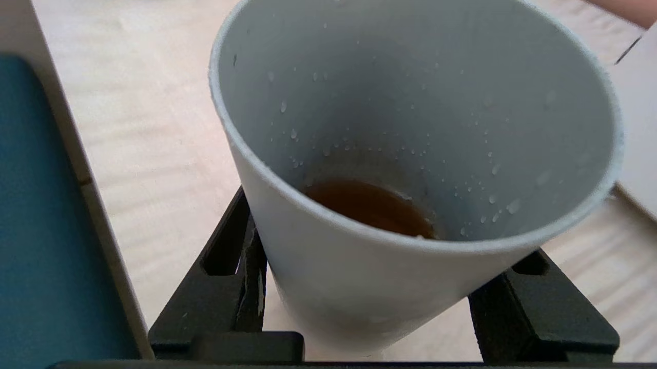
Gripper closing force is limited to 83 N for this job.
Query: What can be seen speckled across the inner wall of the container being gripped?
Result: Small clear droplets are scattered over its inner wall.
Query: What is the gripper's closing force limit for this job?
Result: The closing force limit is 83 N.
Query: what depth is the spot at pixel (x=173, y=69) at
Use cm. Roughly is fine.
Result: approx. 26 cm
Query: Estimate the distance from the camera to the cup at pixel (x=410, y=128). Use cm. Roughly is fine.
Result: approx. 11 cm
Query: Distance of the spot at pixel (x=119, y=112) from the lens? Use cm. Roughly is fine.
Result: approx. 22 cm
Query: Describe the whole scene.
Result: A black gripper holds a pale cup with a little brown liquid at the bottom and droplets on its inside. Behind it is a light, wood-like surface, with a dark teal object along the left side and a plain white object at the right edge.
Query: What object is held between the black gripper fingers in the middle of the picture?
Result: A white or light grey cup
